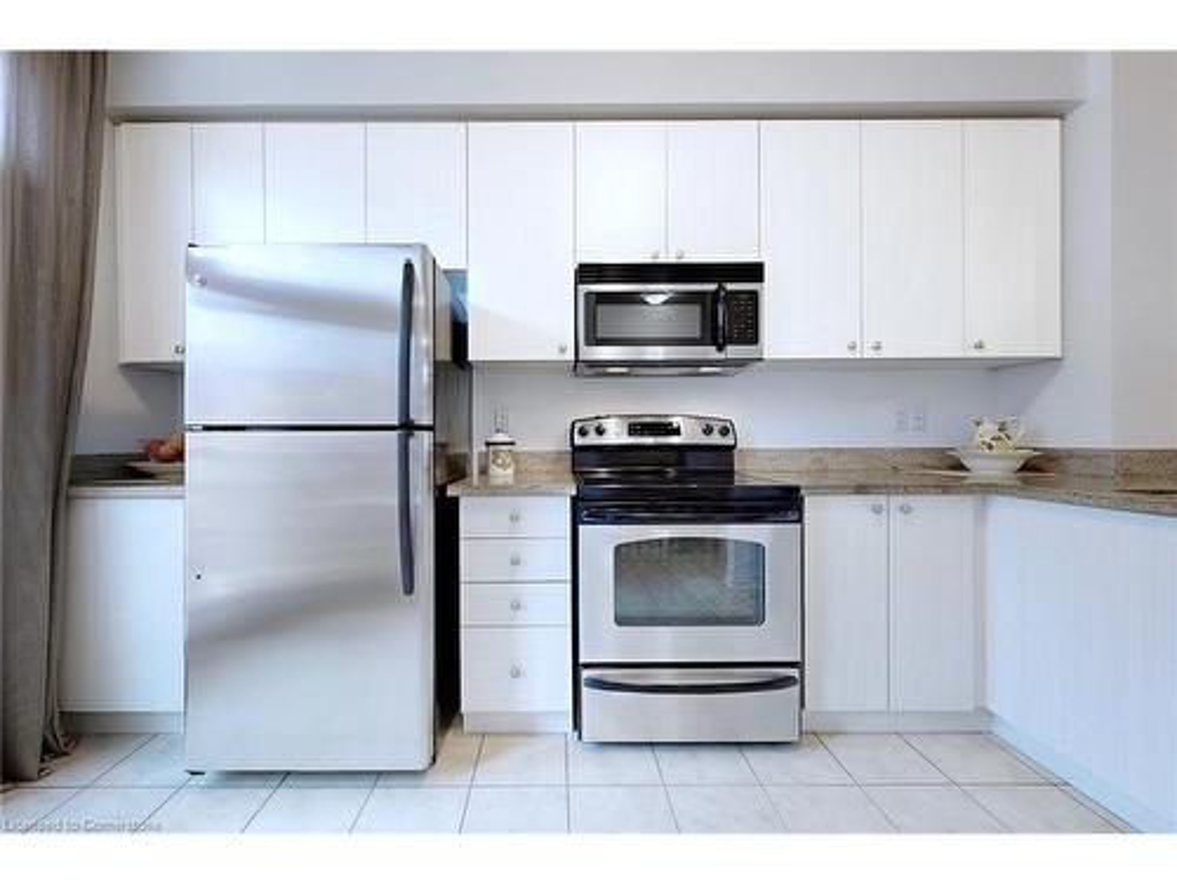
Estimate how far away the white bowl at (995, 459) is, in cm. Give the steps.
Edge pixels: (950, 453), (1040, 453)
Real size ≈ 34.5 cm
Size in the image = 1040 - 950 = 90 px
Focal length ≈ 670 px
Distance from the camera = focal length × real size / size in the image = 670 × 34.5 / 90 = 256.8 cm
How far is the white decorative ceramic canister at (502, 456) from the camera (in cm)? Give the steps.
Edge pixels: (500, 429), (500, 484)
Real size ≈ 22.0 cm
Size in the image = 484 - 429 = 55 px
Distance from the camera = focal length × real size / size in the image = 670 × 22.0 / 55 = 268.0 cm
